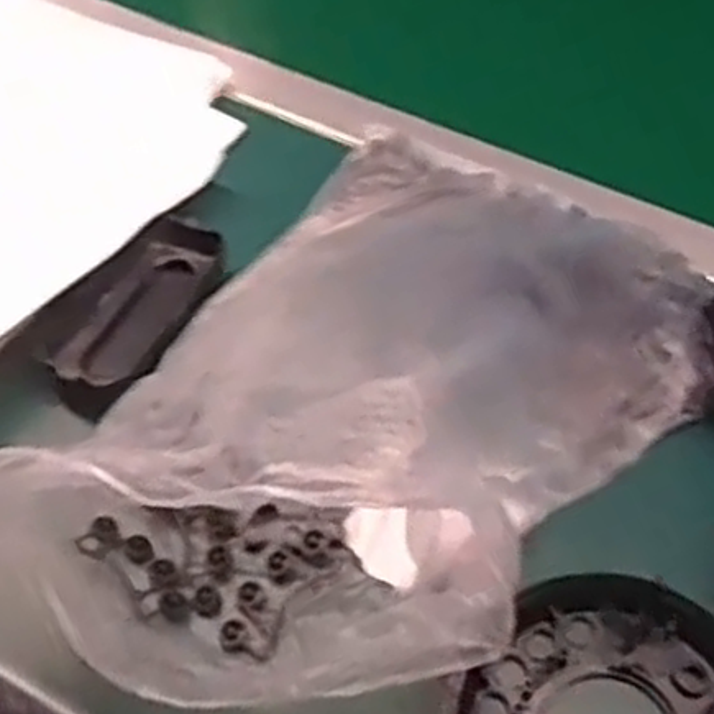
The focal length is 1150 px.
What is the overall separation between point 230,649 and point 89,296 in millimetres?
207

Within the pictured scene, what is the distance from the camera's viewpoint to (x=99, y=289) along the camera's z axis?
608 millimetres

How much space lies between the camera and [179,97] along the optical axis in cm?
71.1

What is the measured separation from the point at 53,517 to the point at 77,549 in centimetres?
1.7

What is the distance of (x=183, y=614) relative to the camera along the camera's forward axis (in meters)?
0.51

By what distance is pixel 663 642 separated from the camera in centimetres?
48.2

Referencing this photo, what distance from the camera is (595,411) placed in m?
0.53

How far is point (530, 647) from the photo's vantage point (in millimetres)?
494

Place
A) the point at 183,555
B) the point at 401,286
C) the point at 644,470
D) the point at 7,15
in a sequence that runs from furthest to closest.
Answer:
the point at 7,15 > the point at 644,470 > the point at 183,555 > the point at 401,286

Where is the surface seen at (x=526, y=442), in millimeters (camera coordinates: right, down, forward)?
(73, 37, 496)

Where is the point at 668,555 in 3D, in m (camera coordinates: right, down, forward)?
(0.161, 0.102, 0.588)

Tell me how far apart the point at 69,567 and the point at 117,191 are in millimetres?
236

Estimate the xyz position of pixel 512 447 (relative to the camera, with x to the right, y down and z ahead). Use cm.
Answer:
(6.7, 3.9, 49.2)

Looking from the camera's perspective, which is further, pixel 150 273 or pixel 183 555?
pixel 150 273

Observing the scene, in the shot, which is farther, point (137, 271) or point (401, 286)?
point (137, 271)

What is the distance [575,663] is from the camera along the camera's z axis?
19.03 inches

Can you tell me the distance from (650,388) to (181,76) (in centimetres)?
36.4

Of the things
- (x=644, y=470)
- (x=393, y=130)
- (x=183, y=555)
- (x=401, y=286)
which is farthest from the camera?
(x=393, y=130)

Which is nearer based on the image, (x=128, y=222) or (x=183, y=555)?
(x=183, y=555)

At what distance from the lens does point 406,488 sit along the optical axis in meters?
0.37

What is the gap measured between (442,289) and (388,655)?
5.63 inches

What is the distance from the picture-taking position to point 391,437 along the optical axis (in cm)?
37.3

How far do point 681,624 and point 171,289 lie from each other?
0.30 meters
